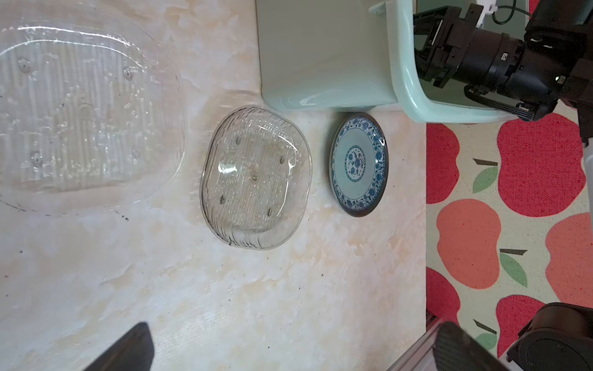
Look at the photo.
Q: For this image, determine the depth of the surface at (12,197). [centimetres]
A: ~20.6 centimetres
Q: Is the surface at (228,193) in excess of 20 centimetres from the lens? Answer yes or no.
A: yes
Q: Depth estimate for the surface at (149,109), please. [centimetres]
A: ~26.0 centimetres
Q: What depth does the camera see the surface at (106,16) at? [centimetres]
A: ~23.2 centimetres
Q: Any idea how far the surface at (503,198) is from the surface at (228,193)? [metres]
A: ~0.573 metres
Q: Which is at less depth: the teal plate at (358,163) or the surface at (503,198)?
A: the teal plate at (358,163)
